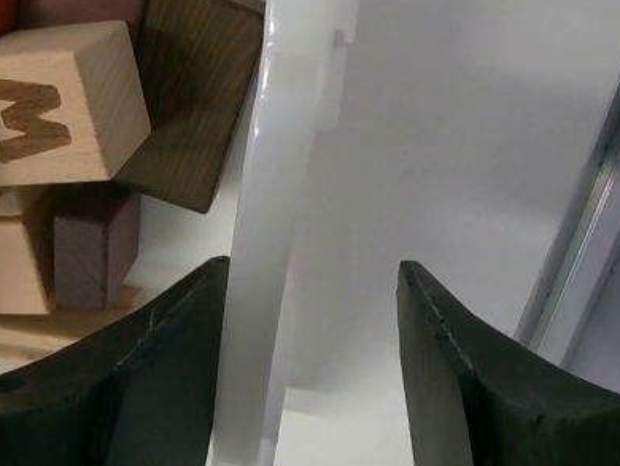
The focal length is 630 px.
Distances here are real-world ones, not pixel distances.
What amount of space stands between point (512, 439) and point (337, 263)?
0.15m

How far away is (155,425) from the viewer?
9.5 centimetres

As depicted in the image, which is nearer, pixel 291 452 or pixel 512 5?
pixel 512 5

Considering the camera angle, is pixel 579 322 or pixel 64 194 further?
pixel 579 322

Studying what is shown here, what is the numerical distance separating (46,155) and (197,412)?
0.07 meters

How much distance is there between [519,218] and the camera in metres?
0.19

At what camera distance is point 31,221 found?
0.558 feet

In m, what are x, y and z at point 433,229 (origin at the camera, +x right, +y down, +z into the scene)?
(0.038, -0.001, 0.193)

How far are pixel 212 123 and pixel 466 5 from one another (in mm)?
74

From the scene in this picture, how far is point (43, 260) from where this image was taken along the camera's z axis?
178 millimetres

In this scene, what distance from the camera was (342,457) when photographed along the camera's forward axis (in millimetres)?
246

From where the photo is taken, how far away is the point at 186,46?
15.5 cm

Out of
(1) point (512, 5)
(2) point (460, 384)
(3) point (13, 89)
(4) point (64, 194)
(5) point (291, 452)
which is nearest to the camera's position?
(2) point (460, 384)

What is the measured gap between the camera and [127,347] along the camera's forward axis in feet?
0.31

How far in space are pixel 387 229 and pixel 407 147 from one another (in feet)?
0.09

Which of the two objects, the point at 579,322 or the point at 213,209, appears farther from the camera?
the point at 579,322

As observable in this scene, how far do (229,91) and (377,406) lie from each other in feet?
0.43

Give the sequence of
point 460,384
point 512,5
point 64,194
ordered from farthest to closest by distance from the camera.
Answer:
point 64,194, point 512,5, point 460,384

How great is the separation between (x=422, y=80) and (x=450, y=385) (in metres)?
0.11

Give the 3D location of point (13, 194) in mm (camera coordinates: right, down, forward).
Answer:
(-77, -10, 164)

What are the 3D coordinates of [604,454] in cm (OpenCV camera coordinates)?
(1.9, 1.4, 4.1)

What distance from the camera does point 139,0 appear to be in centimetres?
15.0

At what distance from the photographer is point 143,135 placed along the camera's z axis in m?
0.16
